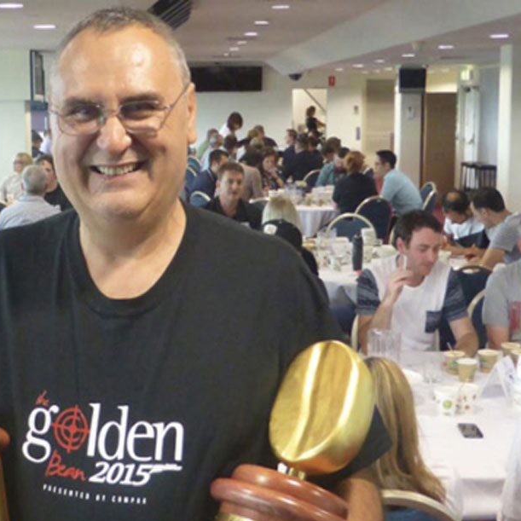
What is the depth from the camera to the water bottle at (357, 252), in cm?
703.5
